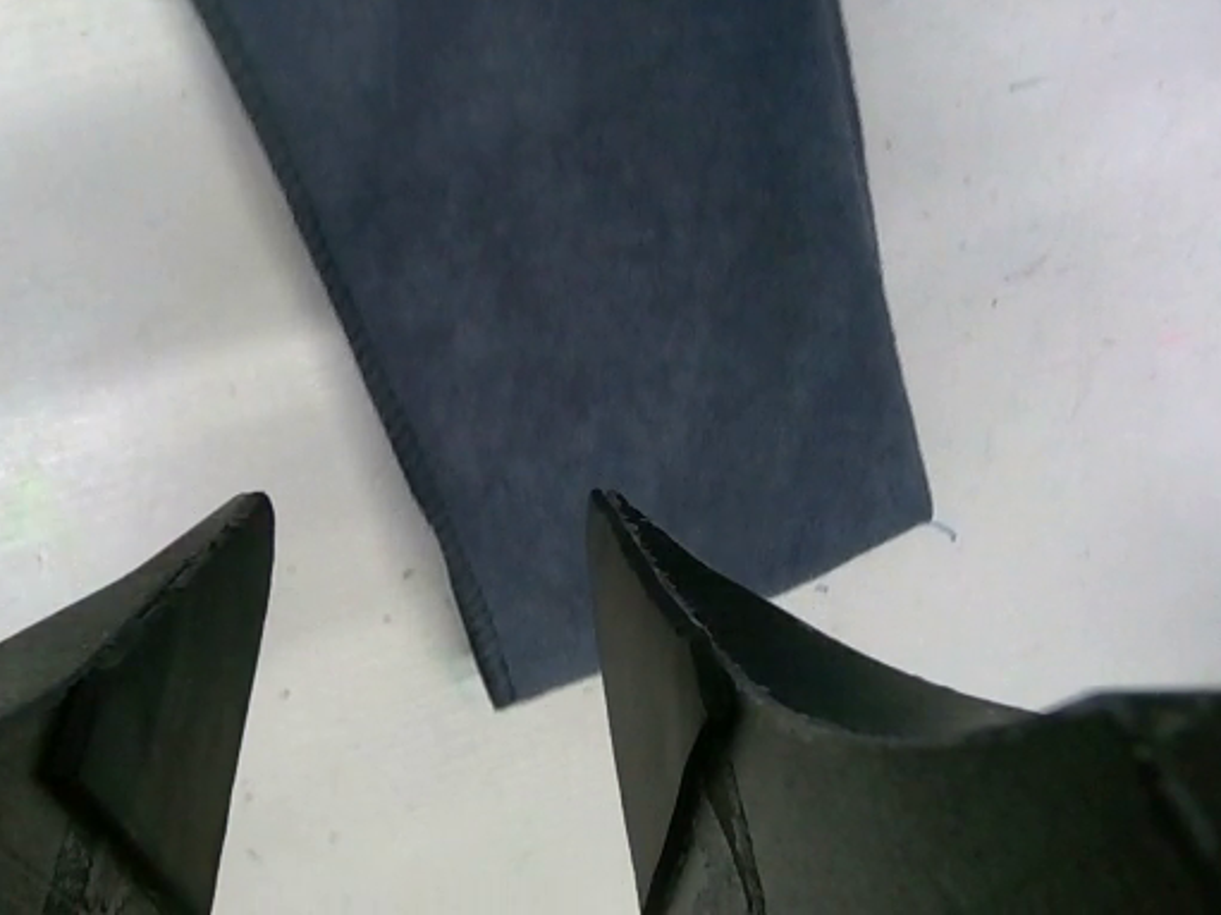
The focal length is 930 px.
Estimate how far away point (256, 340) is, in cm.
23.6
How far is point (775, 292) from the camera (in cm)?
25.7
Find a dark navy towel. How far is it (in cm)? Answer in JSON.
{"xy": [519, 8], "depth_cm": 22.0}
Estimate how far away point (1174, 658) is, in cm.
36.7
